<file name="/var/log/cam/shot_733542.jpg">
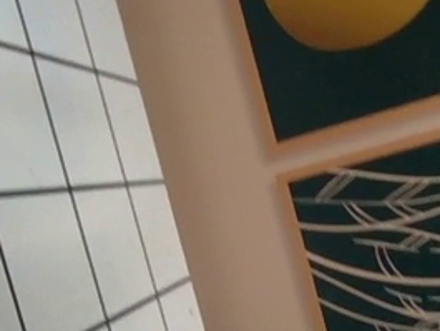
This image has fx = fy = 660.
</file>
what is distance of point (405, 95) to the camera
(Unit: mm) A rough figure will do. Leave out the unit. 661
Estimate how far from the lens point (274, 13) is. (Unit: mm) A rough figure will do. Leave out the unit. 696
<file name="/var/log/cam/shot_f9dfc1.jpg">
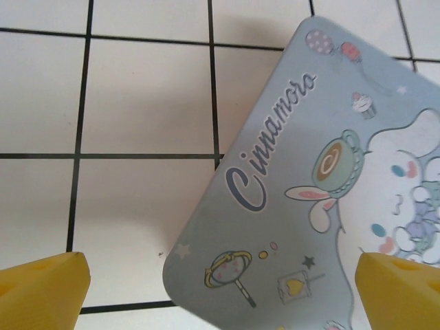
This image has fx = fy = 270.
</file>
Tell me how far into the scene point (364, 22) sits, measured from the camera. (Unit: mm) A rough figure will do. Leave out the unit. 266
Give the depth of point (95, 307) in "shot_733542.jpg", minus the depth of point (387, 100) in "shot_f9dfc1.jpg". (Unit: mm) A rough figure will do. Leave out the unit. 311
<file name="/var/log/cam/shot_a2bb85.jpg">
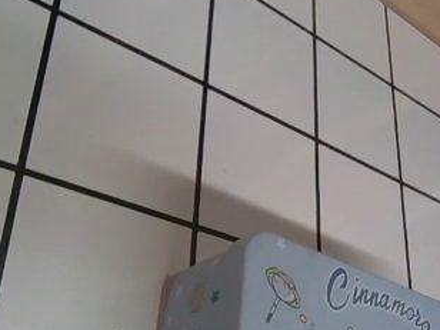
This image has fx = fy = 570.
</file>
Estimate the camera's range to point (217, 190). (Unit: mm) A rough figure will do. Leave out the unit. 345
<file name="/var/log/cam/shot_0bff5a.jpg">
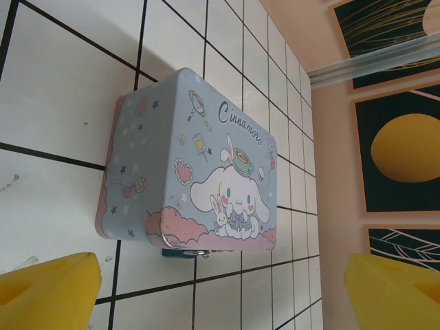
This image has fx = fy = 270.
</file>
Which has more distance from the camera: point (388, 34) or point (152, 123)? point (388, 34)
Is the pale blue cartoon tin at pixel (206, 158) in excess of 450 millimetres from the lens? No
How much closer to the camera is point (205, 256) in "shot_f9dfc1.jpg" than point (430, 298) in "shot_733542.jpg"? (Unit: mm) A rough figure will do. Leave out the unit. 536
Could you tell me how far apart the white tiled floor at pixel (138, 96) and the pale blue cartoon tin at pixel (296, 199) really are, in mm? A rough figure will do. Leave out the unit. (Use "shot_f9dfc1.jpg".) 145
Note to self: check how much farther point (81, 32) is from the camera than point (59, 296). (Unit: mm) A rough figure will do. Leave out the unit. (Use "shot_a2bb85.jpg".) 69
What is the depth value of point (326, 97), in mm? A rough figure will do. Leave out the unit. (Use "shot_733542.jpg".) 682
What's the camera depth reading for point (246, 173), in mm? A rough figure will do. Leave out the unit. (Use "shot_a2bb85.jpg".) 365
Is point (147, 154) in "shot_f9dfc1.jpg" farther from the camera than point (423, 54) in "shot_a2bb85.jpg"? No
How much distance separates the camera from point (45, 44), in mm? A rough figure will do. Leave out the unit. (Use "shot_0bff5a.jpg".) 190
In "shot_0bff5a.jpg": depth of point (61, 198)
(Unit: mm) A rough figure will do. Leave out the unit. 187
